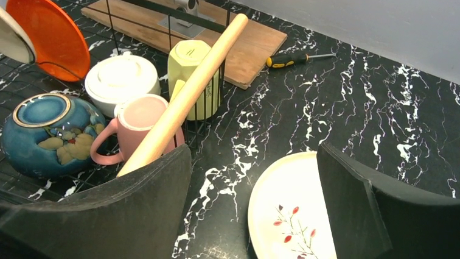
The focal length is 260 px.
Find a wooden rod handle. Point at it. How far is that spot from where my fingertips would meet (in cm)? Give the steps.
Where the fingertips would meet: at (255, 149), depth: about 14.9 cm
Wooden rod handle: at (149, 150), depth: about 20.0 cm
Ahead = object depth - fingertip depth = 20.0 - 14.9 = 5.1 cm
Right of the fingertips: about -8.1 cm
Down from the fingertips: about 0.8 cm
Total distance = sqrt(ahead^2 + right^2 + down^2) = sqrt(5.1^2 + (-8.1)^2 + 0.8^2) = 9.6 cm
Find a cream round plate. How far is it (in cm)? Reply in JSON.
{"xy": [287, 216], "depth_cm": 35.4}
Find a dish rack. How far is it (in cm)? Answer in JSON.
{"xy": [25, 81], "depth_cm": 46.6}
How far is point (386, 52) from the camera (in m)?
0.69
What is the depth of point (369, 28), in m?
0.66
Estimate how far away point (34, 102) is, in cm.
33.7
